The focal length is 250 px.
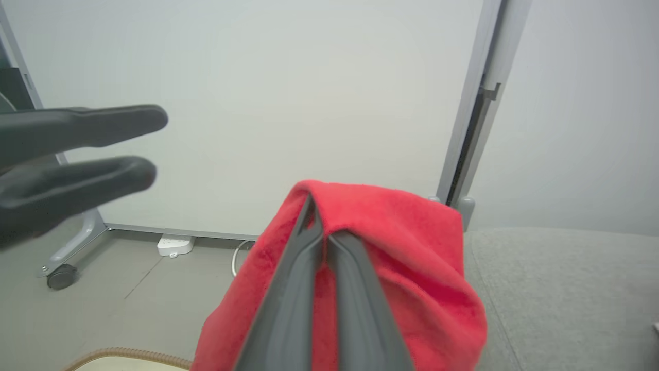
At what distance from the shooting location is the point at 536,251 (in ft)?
0.95

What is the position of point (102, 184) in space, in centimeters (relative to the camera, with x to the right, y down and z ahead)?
(-9.5, 0.0, 10.4)

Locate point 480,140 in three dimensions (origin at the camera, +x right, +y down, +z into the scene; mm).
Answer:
(329, -93, 533)

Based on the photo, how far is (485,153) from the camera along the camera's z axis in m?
0.55

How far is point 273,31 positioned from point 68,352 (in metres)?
0.78

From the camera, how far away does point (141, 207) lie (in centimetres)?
69.8

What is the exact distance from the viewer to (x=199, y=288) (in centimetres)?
64.6

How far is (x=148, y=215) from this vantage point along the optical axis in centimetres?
70.9

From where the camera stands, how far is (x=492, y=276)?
27.7 cm

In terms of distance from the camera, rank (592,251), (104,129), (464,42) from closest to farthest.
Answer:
(104,129) → (592,251) → (464,42)

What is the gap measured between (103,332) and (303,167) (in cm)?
57.9

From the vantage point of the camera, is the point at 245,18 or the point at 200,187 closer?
the point at 245,18

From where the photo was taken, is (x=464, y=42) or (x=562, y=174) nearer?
(x=464, y=42)

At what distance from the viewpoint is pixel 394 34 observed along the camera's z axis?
1.465ft

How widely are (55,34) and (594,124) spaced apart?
1140 millimetres

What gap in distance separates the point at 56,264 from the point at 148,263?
0.684ft

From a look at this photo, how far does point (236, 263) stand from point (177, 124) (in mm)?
403

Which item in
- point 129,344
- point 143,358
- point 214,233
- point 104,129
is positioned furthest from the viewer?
point 214,233

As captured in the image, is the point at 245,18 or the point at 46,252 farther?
the point at 46,252

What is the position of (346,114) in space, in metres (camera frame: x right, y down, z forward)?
(0.041, -0.145, 0.524)

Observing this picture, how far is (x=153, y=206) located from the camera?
0.69 meters

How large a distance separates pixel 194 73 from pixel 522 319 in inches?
25.24

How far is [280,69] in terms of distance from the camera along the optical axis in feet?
1.61
